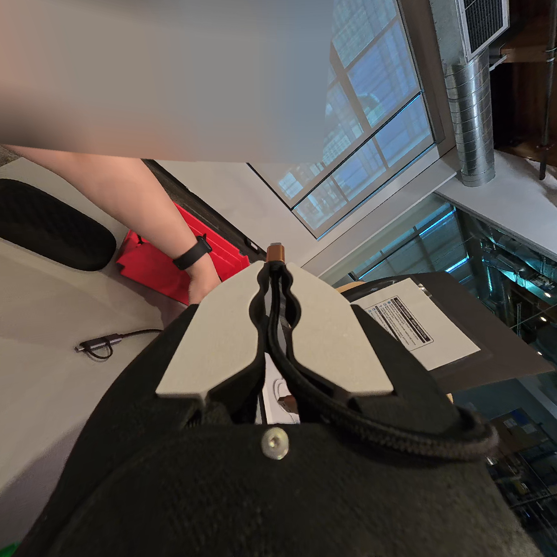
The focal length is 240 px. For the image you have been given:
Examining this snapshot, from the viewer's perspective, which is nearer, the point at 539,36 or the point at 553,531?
the point at 539,36

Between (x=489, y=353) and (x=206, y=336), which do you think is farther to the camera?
(x=489, y=353)

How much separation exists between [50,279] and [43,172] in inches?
10.33

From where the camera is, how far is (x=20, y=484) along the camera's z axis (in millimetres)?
223

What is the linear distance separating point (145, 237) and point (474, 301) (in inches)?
27.88

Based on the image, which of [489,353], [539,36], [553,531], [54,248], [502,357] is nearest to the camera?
[54,248]

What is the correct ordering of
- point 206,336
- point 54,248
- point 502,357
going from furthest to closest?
point 502,357, point 54,248, point 206,336

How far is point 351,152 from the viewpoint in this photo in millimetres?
3094

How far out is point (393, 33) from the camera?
2401 millimetres

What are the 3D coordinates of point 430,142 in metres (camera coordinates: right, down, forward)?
(2.060, -1.843, 3.226)

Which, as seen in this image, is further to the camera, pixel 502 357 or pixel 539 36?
pixel 539 36

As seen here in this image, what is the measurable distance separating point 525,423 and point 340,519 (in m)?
6.316

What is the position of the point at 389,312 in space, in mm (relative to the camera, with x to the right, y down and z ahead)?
(247, 76, 532)

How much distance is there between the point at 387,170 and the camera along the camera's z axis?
336.3cm

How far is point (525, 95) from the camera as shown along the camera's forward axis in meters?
2.527

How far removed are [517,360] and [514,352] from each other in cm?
1.7

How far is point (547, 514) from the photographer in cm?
302.2

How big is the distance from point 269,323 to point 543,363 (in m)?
0.624

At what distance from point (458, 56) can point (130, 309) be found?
115.11 inches

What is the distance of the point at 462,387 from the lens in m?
0.403

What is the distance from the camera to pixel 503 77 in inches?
98.49

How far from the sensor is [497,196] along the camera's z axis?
2696 mm

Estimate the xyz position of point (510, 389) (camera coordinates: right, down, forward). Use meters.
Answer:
(4.272, 2.044, 4.380)
